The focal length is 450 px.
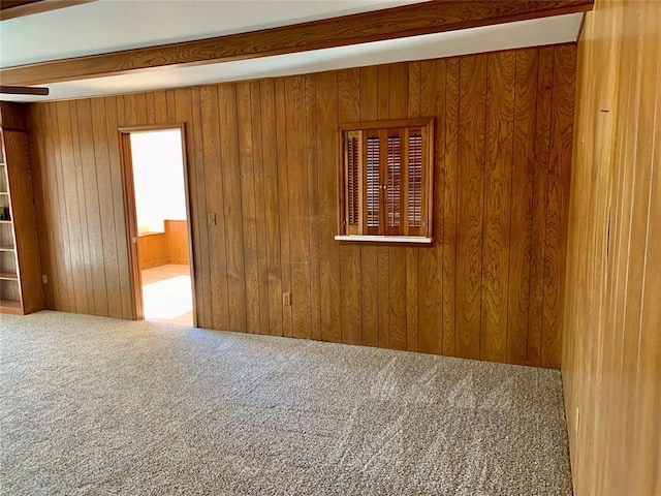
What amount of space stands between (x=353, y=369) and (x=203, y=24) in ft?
8.41

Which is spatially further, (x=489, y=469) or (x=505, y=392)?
(x=505, y=392)

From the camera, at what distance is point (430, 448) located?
242 cm

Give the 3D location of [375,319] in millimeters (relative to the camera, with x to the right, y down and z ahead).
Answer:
(391, 625, 3906)

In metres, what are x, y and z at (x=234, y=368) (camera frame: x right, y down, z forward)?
(-0.75, 0.95, 3.54)

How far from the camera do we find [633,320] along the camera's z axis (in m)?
1.05

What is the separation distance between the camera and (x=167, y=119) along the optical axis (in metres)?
4.41

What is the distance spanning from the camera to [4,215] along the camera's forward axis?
17.2ft

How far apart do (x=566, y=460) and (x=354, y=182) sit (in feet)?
8.03

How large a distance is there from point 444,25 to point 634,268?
5.86ft

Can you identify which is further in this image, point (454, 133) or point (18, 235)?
point (18, 235)

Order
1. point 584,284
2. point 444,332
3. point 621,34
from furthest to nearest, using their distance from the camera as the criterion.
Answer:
point 444,332
point 584,284
point 621,34

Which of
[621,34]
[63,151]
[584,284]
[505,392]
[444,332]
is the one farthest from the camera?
[63,151]

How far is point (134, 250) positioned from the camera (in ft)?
16.0

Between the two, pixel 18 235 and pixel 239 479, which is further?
pixel 18 235

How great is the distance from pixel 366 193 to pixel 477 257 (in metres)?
1.04

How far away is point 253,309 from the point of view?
4.36 meters

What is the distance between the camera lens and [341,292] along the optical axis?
13.1 ft

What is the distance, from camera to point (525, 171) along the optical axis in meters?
3.31

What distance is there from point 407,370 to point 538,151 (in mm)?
1887

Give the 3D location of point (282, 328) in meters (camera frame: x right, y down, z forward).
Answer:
(-0.46, 0.76, 4.26)

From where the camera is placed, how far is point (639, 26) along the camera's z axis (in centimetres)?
109

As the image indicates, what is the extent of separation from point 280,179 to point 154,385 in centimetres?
199
